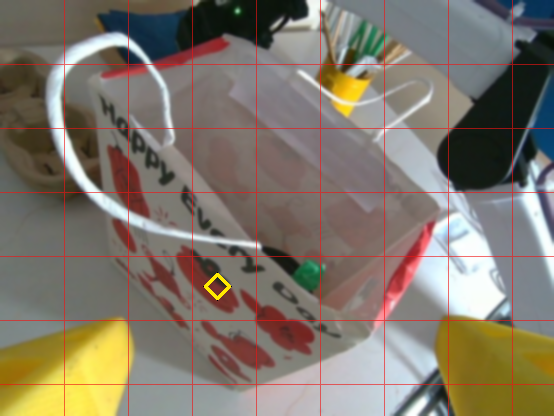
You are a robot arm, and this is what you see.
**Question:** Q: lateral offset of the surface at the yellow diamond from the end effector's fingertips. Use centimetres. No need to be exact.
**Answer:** left by 4 centimeters

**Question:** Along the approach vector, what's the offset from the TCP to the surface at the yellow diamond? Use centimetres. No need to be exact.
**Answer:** 11 centimeters

